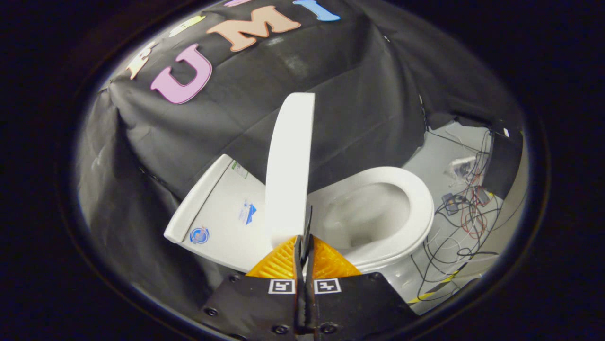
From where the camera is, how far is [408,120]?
0.719m

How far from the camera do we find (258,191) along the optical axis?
471mm

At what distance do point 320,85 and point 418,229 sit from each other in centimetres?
68.6

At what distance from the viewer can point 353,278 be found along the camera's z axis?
60 mm

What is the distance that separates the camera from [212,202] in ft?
1.058

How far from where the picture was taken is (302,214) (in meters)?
0.124

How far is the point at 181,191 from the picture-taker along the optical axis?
56.9 cm

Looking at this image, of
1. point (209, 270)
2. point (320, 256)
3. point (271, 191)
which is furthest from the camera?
point (209, 270)

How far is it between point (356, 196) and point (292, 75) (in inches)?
23.70

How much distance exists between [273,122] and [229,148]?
0.226 metres

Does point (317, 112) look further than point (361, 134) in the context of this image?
No

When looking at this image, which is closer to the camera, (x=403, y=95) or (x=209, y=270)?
(x=209, y=270)

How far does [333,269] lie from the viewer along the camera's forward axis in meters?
0.078

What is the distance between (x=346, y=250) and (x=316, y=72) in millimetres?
748

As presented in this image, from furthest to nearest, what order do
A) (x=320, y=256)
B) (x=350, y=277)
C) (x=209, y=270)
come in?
1. (x=209, y=270)
2. (x=320, y=256)
3. (x=350, y=277)

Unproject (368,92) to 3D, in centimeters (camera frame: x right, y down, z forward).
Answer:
(32.8, -45.7, 63.5)

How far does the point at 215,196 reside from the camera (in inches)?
13.34

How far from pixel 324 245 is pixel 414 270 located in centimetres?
64.4

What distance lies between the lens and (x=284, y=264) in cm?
8.7

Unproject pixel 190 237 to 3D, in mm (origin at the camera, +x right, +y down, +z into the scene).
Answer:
(-233, 156, 228)

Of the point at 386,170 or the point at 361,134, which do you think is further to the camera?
the point at 361,134

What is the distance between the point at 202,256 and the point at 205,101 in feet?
2.092

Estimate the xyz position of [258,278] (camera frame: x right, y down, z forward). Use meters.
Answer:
(-0.025, 0.067, 0.062)
